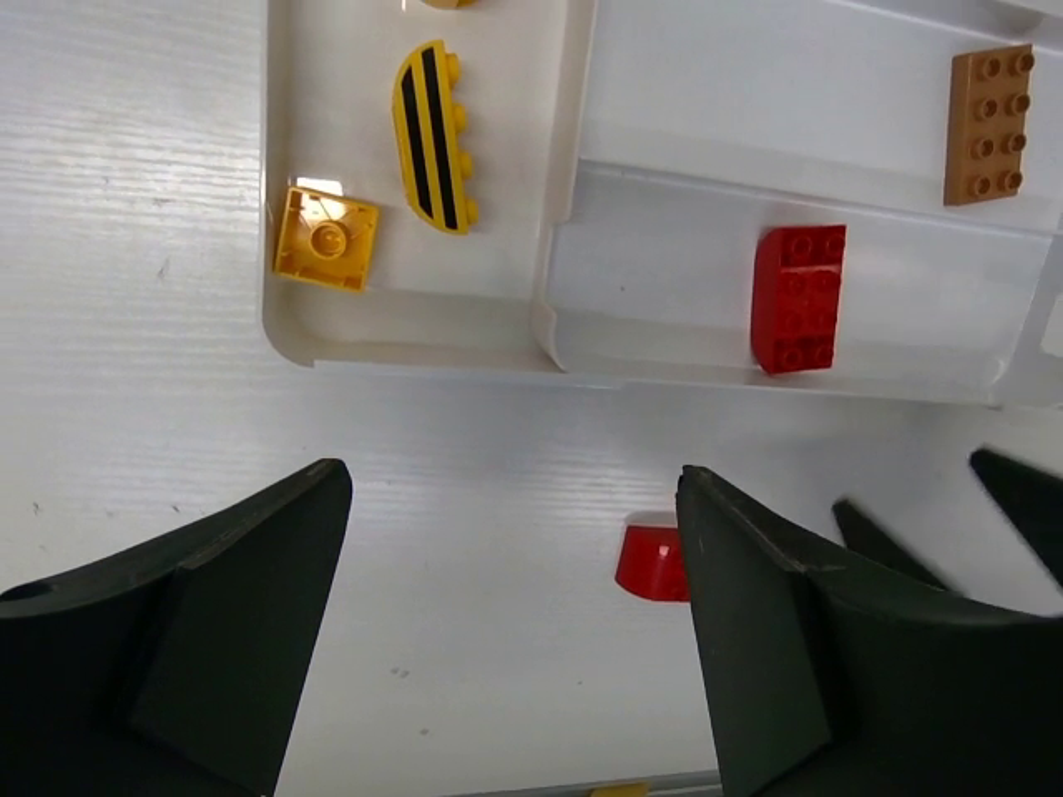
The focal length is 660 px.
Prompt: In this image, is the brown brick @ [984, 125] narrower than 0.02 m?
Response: No

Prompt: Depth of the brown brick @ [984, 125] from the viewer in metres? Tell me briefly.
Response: About 0.29 m from the camera.

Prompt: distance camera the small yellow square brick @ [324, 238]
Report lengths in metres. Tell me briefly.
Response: Somewhere near 0.24 m.

